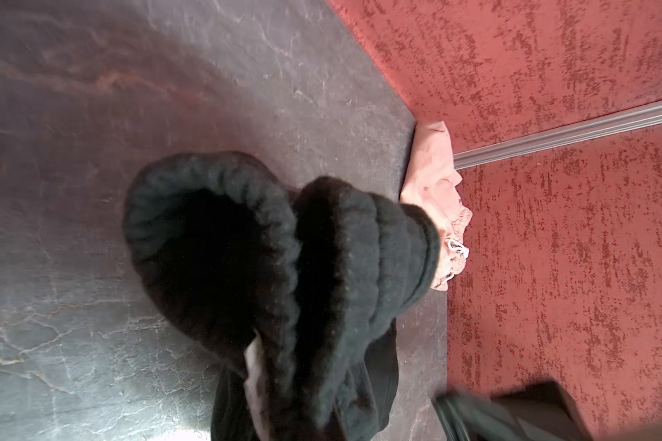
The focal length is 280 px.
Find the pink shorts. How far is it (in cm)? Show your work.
Position in the image: (437, 172)
Edges: (415, 133), (455, 275)
Span in pixels = √((455 - 415)² + (275 - 133)²) = 148 px
Real span ≈ 31.7 cm
Distance from the camera = focal length × real span / span in pixels = 280 × 31.7 / 148 = 60.0 cm
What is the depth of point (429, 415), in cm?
61.4
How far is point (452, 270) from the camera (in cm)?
63.9
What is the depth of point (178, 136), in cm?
24.2
